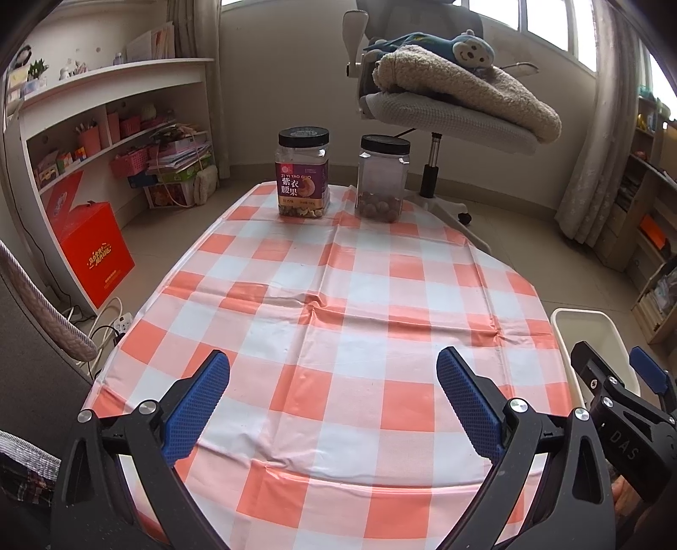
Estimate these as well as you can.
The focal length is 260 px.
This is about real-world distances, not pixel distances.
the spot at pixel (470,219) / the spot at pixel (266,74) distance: 1.20 meters.
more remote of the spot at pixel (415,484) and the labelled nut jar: The labelled nut jar.
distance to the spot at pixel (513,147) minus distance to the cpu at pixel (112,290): Not in this picture.
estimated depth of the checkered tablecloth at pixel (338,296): 0.35 meters.
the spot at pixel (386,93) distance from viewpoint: 0.47 meters.
